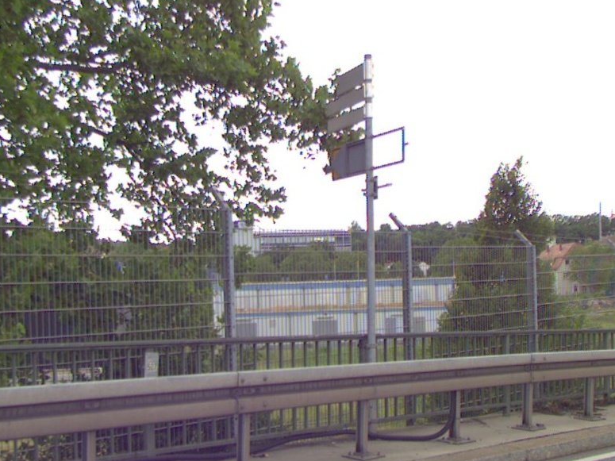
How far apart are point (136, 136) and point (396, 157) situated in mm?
5134

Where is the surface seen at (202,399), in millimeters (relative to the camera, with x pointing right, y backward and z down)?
(-758, -5577, 1170)

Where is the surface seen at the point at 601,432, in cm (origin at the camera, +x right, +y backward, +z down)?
(310, -838, 207)

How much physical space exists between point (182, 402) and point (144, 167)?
668 centimetres

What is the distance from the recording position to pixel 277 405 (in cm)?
606

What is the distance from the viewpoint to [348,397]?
6520 millimetres

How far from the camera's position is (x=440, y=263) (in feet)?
30.0

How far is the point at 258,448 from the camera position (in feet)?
92.7

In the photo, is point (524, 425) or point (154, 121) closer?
point (524, 425)

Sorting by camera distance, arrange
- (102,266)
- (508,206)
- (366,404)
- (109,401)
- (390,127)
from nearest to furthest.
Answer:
(109,401)
(366,404)
(390,127)
(102,266)
(508,206)

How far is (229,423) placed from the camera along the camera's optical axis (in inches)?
328

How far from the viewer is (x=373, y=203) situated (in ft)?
25.6

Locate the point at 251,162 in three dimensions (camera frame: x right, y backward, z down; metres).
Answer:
(-0.77, -10.70, -0.88)

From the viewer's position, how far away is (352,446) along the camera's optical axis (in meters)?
29.0

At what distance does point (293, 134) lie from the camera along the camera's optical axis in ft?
35.3

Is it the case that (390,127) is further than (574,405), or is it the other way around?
(574,405)

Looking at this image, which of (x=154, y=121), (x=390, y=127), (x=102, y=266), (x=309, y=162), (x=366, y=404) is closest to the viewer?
(x=366, y=404)

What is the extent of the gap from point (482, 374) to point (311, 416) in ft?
5.74

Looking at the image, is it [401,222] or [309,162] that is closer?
[401,222]

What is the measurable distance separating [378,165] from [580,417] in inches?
154

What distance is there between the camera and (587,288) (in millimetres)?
11312

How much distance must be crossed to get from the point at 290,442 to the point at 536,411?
21.0m

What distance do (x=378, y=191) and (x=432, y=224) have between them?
1.57 meters
